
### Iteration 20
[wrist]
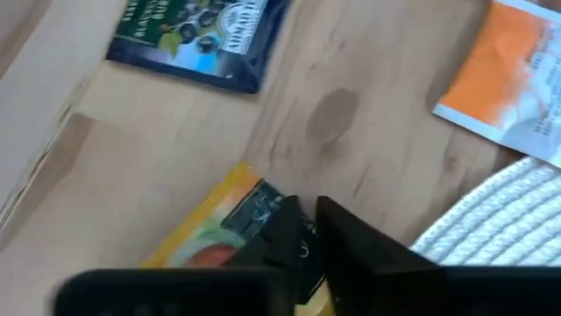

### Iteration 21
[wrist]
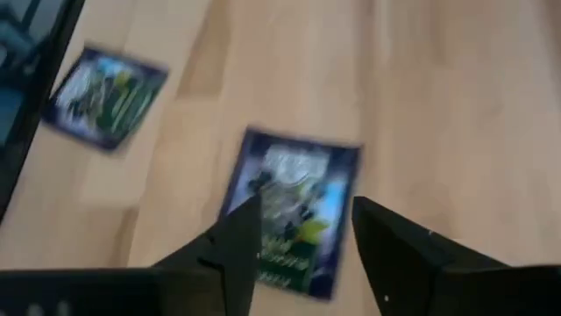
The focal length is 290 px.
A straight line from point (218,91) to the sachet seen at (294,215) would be 93 mm long.
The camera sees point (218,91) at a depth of 180 mm.
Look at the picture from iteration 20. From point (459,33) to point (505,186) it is 56 mm.
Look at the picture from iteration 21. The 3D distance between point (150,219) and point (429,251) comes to 146 mm.
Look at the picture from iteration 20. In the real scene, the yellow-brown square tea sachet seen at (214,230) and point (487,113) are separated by 101 mm, point to point.
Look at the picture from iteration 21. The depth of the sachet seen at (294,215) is 141 mm.
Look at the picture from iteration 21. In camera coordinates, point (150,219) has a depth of 160 mm.
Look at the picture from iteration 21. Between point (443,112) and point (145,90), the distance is 184 mm.
